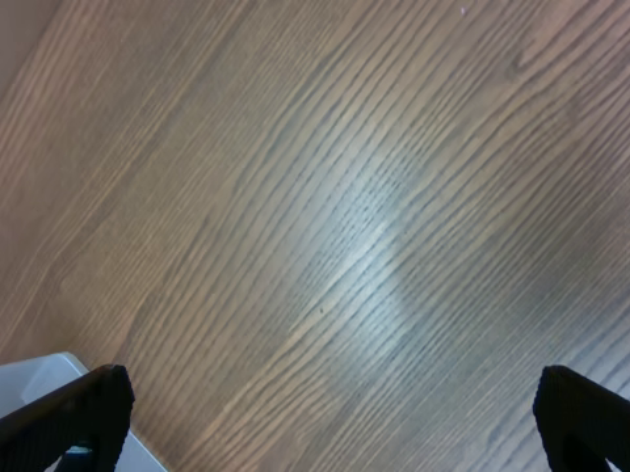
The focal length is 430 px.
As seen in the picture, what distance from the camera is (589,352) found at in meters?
0.294

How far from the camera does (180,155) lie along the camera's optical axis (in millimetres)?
380

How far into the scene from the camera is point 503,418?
0.312 meters

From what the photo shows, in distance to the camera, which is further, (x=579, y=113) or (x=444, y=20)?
(x=444, y=20)

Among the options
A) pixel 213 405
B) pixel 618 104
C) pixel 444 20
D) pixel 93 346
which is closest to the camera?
pixel 618 104

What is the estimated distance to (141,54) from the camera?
1.272 feet

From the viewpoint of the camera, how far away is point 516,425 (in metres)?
0.309

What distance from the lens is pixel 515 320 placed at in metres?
0.307

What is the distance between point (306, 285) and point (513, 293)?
15.9 cm

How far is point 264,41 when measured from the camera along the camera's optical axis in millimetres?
354

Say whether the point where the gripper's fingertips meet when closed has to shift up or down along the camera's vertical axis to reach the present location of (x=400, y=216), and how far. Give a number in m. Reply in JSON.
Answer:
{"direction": "up", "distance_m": 0.049}

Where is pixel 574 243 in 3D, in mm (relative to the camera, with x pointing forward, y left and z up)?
(294, -184, -5)

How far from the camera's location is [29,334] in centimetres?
43.6

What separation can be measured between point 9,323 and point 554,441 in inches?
20.14

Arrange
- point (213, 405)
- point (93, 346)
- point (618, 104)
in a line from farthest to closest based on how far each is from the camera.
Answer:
point (93, 346) → point (213, 405) → point (618, 104)

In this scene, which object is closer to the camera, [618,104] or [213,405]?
[618,104]

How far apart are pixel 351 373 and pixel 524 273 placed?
0.504ft

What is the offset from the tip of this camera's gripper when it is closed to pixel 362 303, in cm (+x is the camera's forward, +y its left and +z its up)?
(24.4, -3.6, -1.9)

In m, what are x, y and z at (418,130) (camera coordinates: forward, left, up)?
(0.322, -0.079, 0.081)

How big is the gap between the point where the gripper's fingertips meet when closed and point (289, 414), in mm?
290

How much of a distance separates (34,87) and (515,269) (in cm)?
47.0

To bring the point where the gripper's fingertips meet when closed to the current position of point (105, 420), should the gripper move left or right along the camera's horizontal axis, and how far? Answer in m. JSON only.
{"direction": "left", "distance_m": 0.046}

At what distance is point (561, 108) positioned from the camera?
29.4 centimetres

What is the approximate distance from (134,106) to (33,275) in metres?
0.201

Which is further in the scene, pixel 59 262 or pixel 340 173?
pixel 59 262

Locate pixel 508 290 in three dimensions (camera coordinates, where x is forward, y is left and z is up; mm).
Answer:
(308, -142, -40)

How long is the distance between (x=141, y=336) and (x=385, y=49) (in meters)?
0.329
